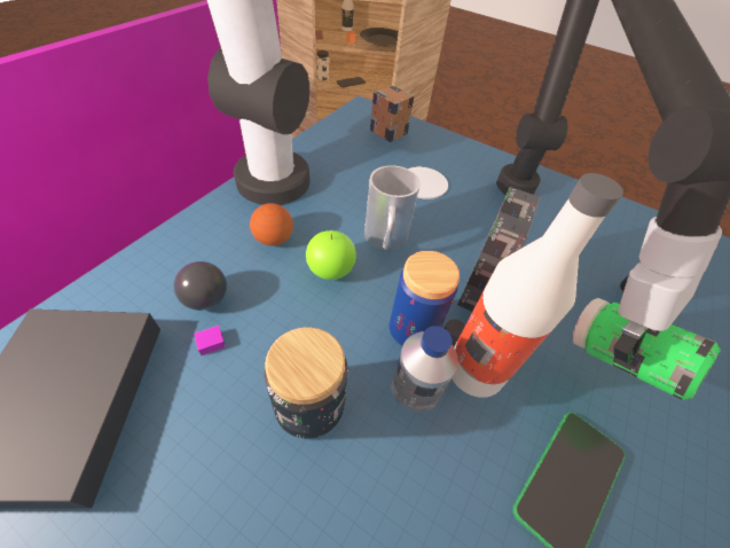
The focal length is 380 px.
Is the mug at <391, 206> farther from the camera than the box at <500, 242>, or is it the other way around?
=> The mug
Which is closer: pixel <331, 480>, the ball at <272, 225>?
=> Pixel <331, 480>
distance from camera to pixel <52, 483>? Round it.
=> 35cm
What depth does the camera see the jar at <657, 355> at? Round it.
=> 40cm
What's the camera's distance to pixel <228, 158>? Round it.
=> 104cm
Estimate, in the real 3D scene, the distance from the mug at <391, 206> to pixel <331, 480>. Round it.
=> 36cm
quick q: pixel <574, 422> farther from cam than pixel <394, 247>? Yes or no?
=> No
